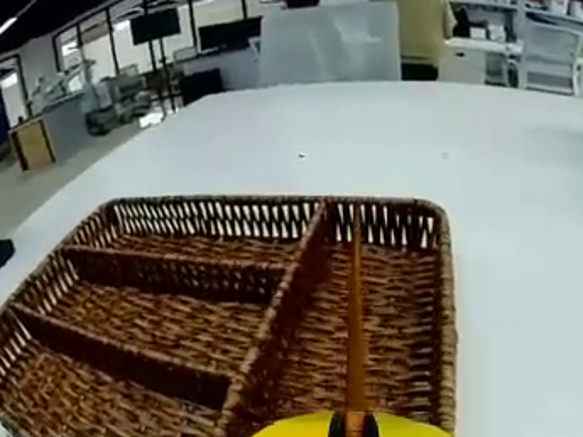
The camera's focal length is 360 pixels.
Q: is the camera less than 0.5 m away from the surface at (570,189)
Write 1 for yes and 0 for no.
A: 1
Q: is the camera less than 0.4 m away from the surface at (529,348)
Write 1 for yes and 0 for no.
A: 1
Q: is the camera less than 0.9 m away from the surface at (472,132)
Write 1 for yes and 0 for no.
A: 1
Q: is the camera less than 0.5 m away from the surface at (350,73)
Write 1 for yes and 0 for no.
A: 0
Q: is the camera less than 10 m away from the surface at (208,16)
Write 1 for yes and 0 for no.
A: 1
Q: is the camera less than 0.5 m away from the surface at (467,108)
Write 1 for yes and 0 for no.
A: 0
